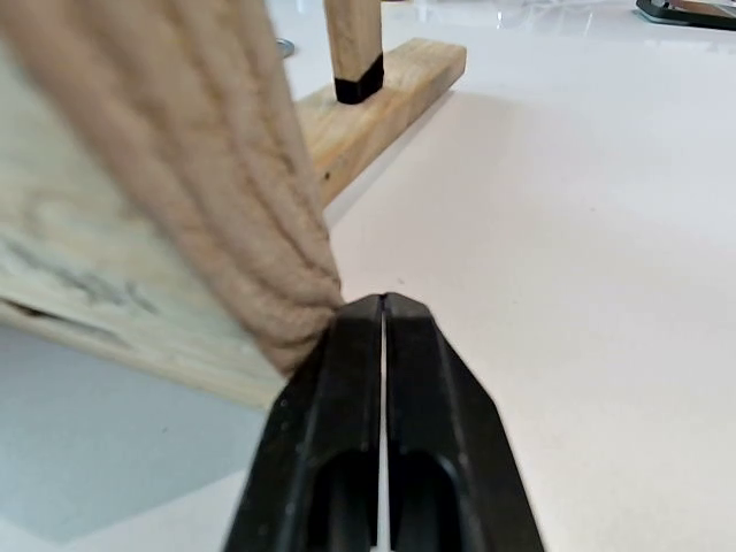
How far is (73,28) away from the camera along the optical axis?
4.0cm

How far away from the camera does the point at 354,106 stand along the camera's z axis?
18.7cm

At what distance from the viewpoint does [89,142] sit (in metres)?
0.04

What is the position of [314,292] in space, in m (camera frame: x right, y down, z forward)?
(-0.013, 0.000, 0.077)

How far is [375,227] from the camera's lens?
15.4cm

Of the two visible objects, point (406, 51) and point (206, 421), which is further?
point (406, 51)

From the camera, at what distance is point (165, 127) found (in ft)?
0.16

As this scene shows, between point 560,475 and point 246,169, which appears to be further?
point 560,475

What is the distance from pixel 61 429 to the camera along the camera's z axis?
101 mm

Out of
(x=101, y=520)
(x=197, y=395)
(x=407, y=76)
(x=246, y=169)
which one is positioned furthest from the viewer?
(x=407, y=76)

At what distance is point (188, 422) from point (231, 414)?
0.041ft

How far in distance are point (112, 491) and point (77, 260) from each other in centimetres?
6.4

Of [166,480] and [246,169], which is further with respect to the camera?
[166,480]

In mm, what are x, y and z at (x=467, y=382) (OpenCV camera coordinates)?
(18, 17, 66)

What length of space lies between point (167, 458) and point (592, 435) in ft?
0.38

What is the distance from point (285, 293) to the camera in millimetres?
70

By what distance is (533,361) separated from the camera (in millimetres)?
111

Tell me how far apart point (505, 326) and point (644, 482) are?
0.05 metres

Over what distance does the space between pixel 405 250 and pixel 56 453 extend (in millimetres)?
128

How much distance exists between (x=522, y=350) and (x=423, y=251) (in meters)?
0.05

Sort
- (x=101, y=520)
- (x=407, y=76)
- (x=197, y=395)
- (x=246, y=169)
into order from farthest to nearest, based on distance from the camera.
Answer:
(x=407, y=76), (x=197, y=395), (x=101, y=520), (x=246, y=169)

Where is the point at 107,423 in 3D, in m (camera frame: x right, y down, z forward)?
(-0.078, 0.038, 0.102)

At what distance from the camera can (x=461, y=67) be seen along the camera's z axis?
9.67 inches
